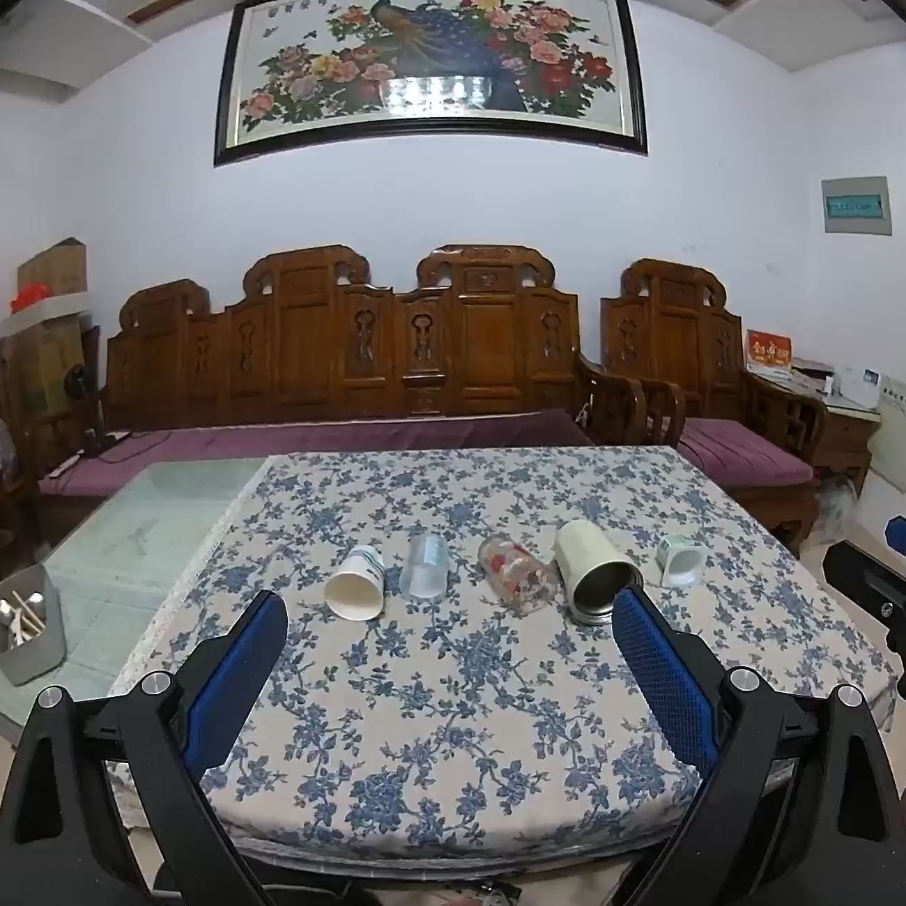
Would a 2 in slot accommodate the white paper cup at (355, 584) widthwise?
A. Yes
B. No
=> B
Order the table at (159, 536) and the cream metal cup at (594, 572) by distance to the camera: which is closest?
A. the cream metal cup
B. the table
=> A
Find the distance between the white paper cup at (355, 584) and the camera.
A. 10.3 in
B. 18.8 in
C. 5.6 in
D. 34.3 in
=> B
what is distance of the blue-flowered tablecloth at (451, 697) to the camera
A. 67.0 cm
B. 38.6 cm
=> B
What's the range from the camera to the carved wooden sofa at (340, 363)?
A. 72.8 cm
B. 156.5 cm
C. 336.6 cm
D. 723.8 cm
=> B
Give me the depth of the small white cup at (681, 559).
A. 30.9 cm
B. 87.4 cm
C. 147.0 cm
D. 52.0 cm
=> D
